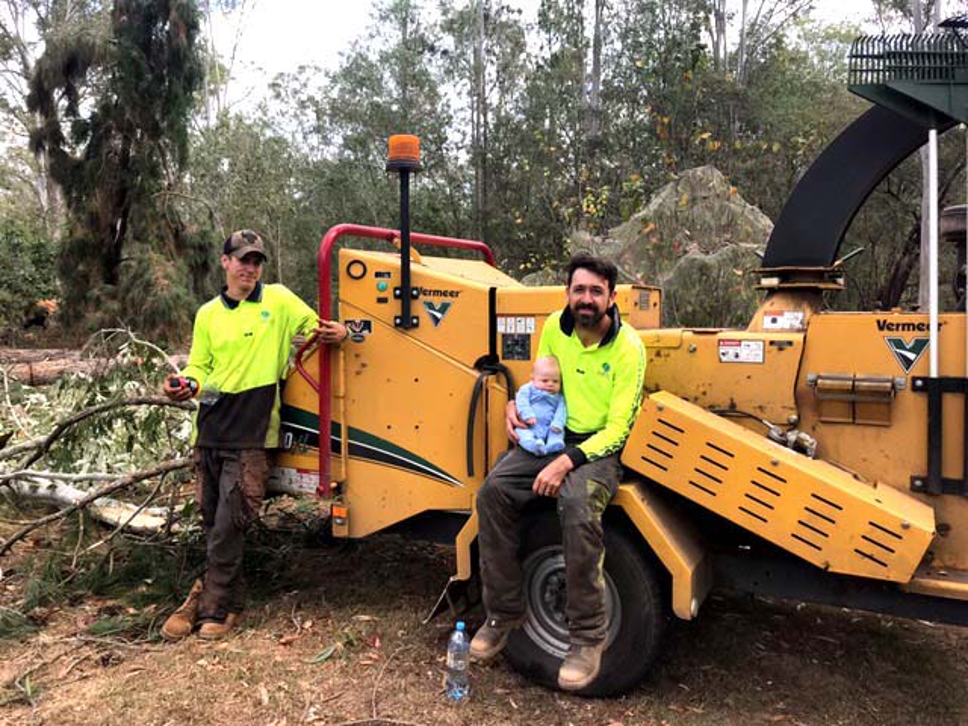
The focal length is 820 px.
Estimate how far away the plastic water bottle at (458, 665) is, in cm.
385.4
